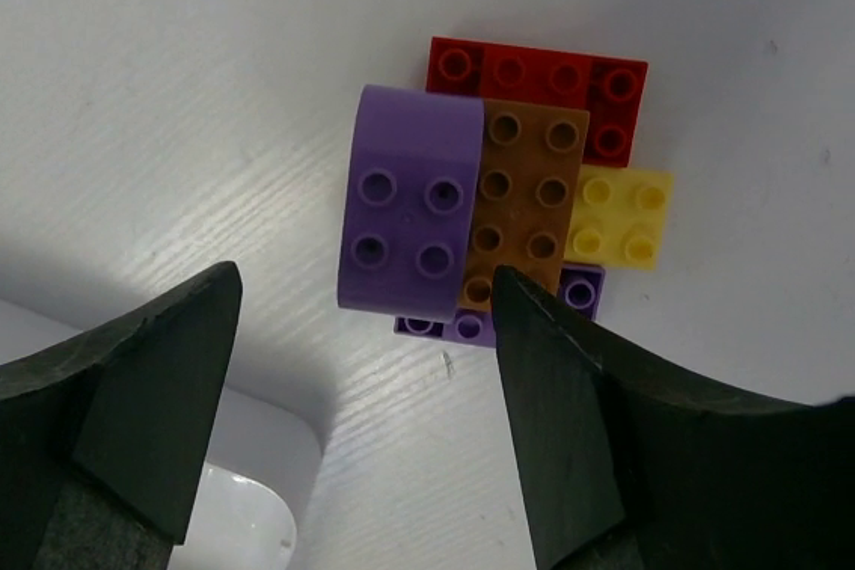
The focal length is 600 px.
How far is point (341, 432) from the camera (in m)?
0.22
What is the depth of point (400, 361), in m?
0.22
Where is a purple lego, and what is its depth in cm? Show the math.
Location: (418, 142)
Edges: (394, 313), (423, 94)
Span in the image = √((423 − 394)² + (313 − 94)²) = 221 px
Physical span ≈ 5.7 cm
Distance from the camera = focal length × physical span ÷ span in the image = 600 × 5.7 ÷ 221 = 15.5 cm
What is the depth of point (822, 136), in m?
0.19
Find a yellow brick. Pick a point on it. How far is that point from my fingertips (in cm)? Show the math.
Where the fingertips would meet: pixel (363, 280), depth ≈ 14.9 cm
Yellow brick: pixel (619, 217), depth ≈ 18.1 cm
Forward = object depth − fingertip depth = 18.1 − 14.9 = 3.2 cm
Right of the fingertips ≈ 7.7 cm
Down from the fingertips ≈ -1.5 cm
Total distance = √(forward² + right² + down²) = √(3.2² + 7.7² + (-1.5)²) = 8.5 cm
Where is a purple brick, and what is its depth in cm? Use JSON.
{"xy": [471, 329], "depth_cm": 18.9}
